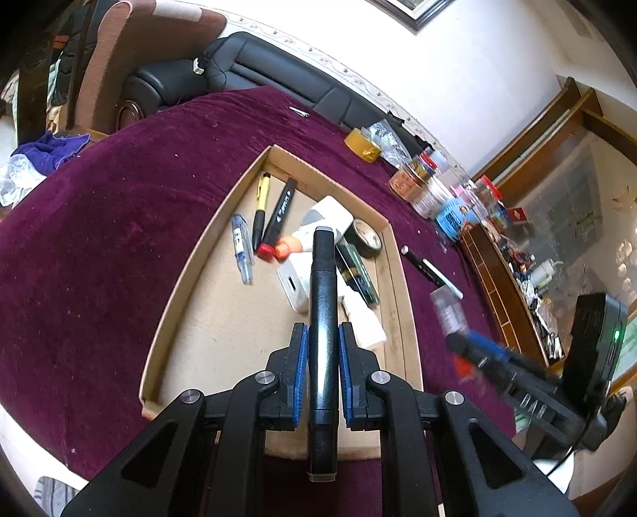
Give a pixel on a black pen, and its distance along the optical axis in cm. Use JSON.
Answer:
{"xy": [280, 210], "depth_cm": 23.5}

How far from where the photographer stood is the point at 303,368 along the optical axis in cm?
9.0

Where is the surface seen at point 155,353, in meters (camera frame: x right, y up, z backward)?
(-0.079, -0.041, -0.094)

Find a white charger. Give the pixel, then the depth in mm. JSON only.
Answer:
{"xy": [292, 286], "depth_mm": 192}

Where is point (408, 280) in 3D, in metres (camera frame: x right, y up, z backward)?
(0.137, -0.018, -0.356)

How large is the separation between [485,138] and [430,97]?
1.955 ft

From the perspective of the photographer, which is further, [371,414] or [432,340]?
[432,340]

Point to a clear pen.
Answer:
[241, 248]

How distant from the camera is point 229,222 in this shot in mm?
204

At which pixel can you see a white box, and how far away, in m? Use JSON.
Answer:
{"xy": [328, 216], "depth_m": 0.255}

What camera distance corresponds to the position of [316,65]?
1.204 metres

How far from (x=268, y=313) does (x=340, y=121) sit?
1453mm

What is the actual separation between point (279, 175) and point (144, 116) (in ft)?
3.515

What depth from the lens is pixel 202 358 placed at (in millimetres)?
131

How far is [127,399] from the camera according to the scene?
86 mm

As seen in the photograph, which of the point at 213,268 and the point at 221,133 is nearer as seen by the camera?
the point at 213,268

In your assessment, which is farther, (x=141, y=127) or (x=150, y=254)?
(x=141, y=127)

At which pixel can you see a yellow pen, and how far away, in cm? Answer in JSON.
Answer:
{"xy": [261, 203], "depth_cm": 23.8}

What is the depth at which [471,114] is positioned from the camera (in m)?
1.325

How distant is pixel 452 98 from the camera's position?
1.267m

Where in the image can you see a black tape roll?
[364,238]

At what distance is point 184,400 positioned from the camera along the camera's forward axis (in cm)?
6.2

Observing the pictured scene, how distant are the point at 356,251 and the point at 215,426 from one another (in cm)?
24.3
